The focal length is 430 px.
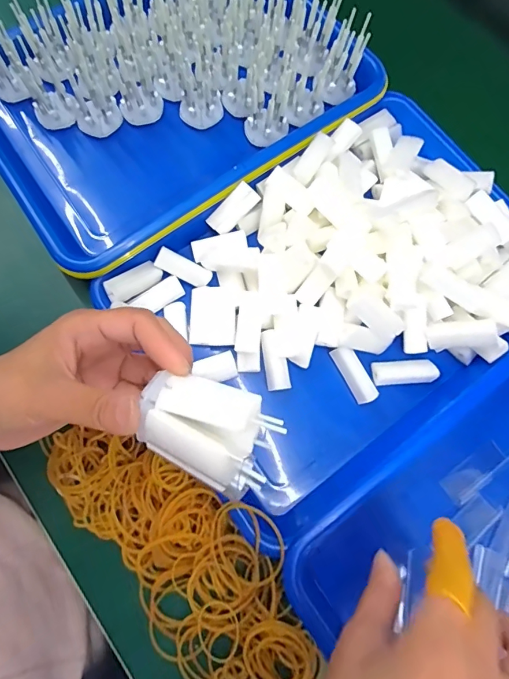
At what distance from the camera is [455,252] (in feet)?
1.129

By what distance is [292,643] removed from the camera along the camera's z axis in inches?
11.92

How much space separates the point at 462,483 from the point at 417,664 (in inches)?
5.79

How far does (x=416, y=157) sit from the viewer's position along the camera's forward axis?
1.196 feet

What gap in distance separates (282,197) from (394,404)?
7.28 inches

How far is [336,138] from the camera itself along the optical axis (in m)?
0.358

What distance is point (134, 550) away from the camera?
30.3 cm

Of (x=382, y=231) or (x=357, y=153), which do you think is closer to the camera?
(x=382, y=231)

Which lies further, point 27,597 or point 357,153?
point 357,153

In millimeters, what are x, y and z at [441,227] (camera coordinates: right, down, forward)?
(145, -93, 344)

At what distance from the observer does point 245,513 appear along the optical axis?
30.7 cm

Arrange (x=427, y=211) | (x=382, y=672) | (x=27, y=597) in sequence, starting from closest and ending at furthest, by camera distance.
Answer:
(x=382, y=672) → (x=27, y=597) → (x=427, y=211)

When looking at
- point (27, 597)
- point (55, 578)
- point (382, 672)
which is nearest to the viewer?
point (382, 672)

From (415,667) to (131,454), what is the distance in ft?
0.642

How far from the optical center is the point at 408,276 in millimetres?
332

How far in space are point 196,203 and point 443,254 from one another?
0.196 metres

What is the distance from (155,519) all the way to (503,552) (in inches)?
9.27

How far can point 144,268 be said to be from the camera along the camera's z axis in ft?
1.086

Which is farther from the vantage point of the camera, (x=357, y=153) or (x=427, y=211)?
(x=357, y=153)

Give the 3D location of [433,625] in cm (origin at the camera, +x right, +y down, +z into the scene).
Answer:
(8.1, 13.0, 23.3)

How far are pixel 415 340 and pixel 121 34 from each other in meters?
0.361

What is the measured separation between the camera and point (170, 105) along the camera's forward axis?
36.2cm

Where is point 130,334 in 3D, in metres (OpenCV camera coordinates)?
(-0.071, -0.006, 0.237)
